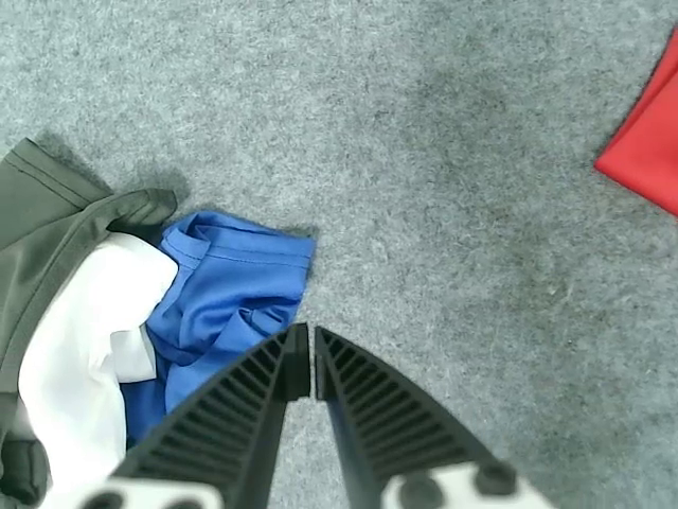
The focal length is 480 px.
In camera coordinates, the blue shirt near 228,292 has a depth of 0.275 meters.
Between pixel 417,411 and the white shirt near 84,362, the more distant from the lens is the white shirt near 84,362.
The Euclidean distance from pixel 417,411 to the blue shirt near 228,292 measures 0.198 meters.
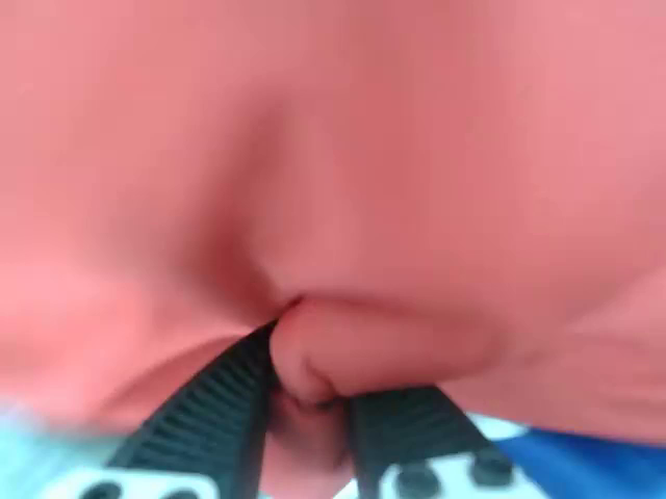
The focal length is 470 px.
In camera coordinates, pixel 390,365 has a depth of 0.107 meters.
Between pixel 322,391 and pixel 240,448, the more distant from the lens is pixel 322,391.
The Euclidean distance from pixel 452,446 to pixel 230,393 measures 0.047 meters.
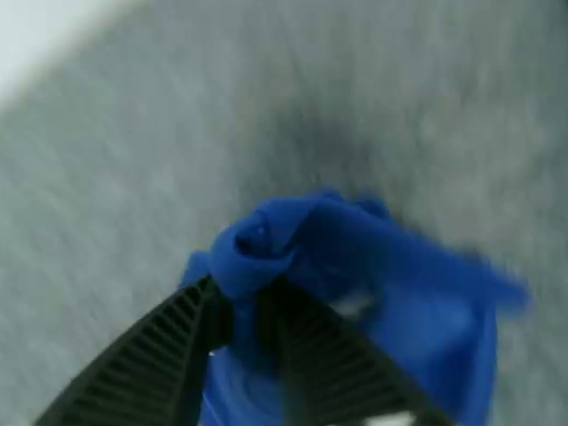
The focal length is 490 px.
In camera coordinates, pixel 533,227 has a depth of 0.314 meters.
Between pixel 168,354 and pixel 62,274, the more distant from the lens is pixel 62,274.
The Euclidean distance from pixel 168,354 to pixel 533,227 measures 0.283 meters.
